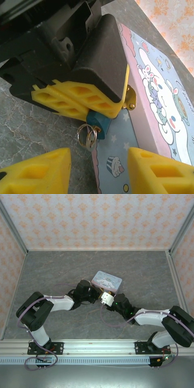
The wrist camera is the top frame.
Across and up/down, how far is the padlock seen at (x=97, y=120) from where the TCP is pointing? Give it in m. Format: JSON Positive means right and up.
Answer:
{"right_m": -0.001, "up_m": 0.010}
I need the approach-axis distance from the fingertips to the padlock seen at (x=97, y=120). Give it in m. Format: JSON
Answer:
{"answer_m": 0.020}
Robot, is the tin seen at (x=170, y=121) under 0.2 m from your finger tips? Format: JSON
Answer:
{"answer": true}
